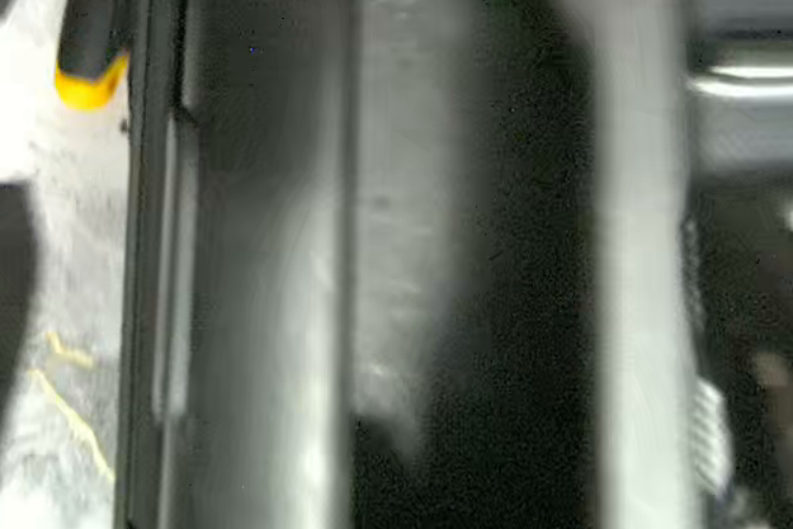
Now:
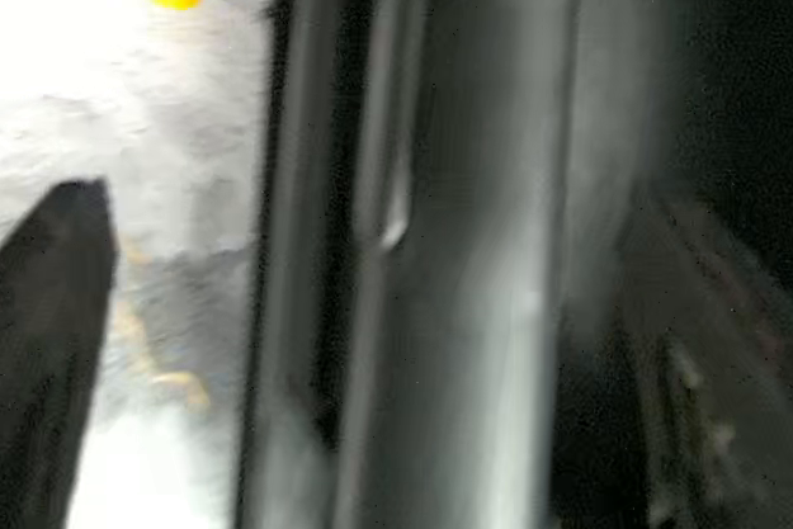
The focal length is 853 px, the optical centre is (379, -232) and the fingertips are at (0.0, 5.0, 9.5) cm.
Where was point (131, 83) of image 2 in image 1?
[53, 184]
